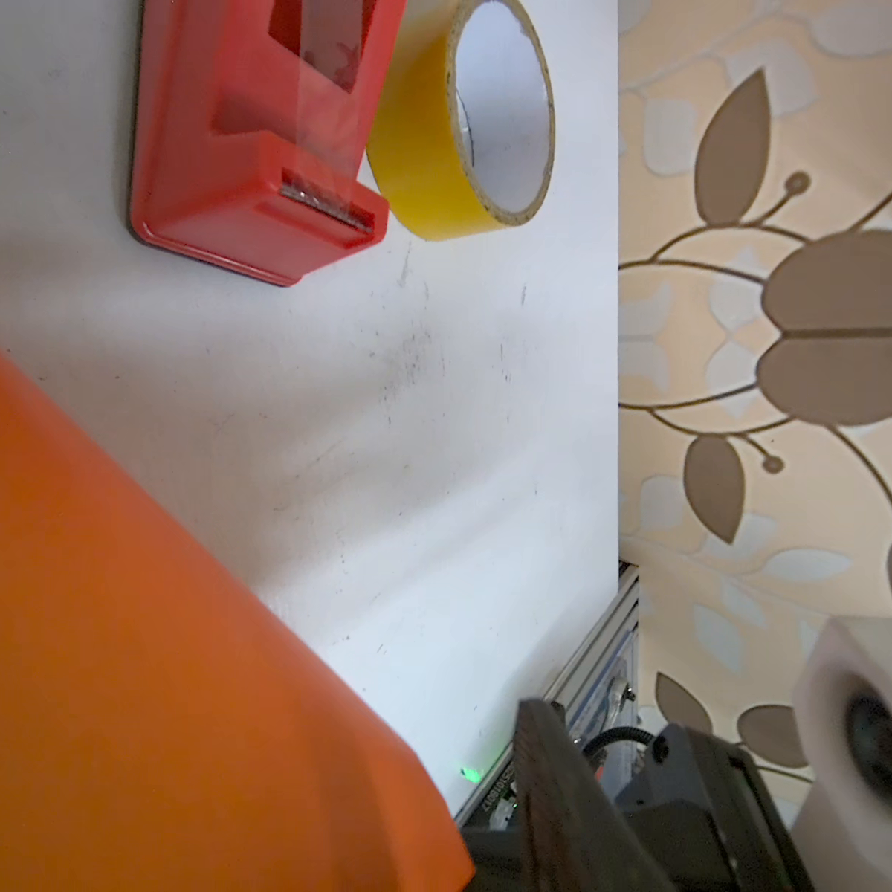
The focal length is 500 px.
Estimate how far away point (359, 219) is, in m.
0.15
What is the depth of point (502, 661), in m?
0.37
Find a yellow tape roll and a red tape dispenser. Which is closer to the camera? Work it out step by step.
Yellow tape roll: pixel (467, 187), depth ≈ 20.7 cm
Red tape dispenser: pixel (259, 76), depth ≈ 13.3 cm
Depths: 13.3 < 20.7
Closer to the camera: red tape dispenser
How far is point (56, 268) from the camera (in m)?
0.15
